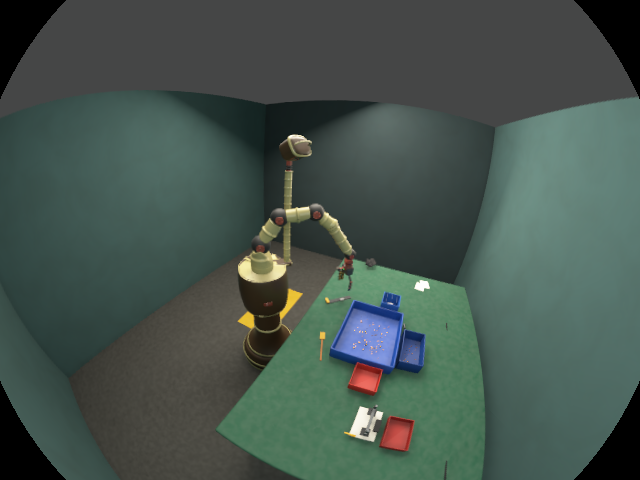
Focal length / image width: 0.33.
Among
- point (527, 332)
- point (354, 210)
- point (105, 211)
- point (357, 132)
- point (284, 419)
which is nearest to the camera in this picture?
point (284, 419)

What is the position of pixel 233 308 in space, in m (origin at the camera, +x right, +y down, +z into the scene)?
(-1.074, 0.850, 2.372)

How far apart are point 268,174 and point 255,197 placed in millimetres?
476

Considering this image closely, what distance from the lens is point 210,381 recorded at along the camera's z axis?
1.447 meters

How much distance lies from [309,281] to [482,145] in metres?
3.173

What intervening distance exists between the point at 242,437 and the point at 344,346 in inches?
32.67

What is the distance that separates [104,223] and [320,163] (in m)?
3.009

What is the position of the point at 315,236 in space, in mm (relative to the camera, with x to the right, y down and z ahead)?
(-79, -61, 3685)

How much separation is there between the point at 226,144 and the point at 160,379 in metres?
3.032

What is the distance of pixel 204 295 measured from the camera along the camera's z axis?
2496mm

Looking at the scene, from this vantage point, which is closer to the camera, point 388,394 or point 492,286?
point 388,394

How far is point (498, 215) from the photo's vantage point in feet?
5.872

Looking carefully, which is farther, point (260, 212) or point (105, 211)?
point (260, 212)

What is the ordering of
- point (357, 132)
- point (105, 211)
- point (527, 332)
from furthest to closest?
1. point (357, 132)
2. point (105, 211)
3. point (527, 332)

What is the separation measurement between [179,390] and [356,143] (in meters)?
3.644

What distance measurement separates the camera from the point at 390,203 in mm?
2945

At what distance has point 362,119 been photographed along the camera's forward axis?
8.609ft

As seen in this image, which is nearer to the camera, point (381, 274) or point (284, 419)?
point (284, 419)

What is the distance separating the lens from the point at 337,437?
0.693m

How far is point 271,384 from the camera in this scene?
95.0 cm

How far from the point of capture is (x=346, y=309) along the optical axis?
1562 mm

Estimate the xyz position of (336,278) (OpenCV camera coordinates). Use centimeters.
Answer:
(15.3, 35.7, 192.9)

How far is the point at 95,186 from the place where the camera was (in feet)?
3.676
